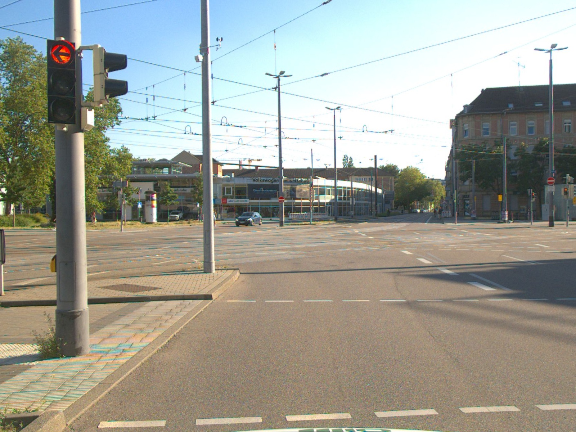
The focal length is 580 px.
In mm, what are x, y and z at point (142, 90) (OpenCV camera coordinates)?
(-6522, -5373, 26443)

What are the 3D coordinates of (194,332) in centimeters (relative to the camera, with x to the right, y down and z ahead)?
(-119, 142, 751)

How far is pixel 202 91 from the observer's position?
13.6 m

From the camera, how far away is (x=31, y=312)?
932cm

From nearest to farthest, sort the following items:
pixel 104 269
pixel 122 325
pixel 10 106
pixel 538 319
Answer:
pixel 122 325
pixel 538 319
pixel 104 269
pixel 10 106

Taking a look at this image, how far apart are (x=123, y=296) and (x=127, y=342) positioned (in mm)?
3454

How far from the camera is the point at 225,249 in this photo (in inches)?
951

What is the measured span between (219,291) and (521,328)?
5301 mm

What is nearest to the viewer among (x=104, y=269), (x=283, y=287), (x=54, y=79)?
(x=54, y=79)

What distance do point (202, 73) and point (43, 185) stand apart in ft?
188

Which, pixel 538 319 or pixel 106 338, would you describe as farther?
pixel 538 319

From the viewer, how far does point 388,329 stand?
25.6 ft

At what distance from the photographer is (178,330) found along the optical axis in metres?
7.55

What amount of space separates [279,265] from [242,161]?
40398mm

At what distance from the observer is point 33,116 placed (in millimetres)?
68809

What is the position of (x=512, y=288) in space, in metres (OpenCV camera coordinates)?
(4.84, 1.48, 12.32)

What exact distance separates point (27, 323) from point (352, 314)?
473cm

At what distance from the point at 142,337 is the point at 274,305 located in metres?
3.12

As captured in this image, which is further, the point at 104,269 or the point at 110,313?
the point at 104,269

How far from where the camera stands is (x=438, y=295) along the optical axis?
1126cm

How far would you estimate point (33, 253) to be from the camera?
77.2 feet

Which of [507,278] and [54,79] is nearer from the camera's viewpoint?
[54,79]

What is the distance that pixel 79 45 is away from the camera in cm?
627
